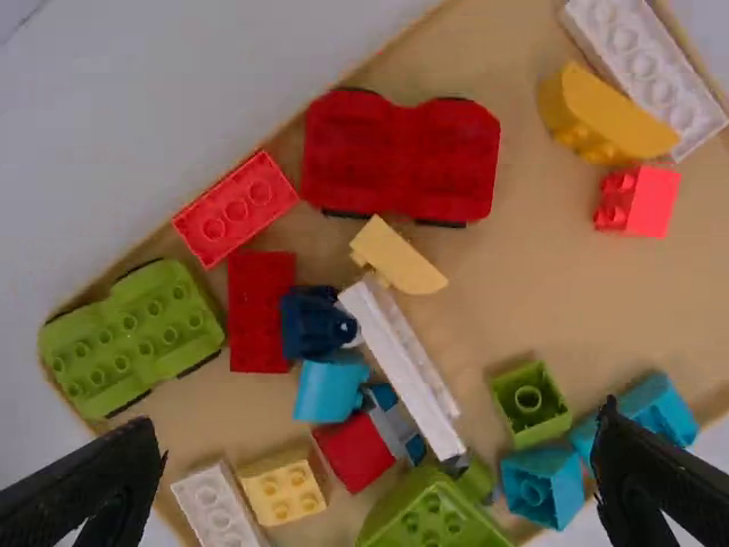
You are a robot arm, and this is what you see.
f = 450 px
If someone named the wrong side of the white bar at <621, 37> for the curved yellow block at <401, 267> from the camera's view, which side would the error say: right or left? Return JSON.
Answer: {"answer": "right"}
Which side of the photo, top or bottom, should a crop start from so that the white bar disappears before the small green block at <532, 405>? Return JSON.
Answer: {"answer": "top"}
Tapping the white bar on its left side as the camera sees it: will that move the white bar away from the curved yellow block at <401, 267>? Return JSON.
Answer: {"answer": "yes"}
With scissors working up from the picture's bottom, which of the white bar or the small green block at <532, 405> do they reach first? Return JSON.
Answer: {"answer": "the small green block"}
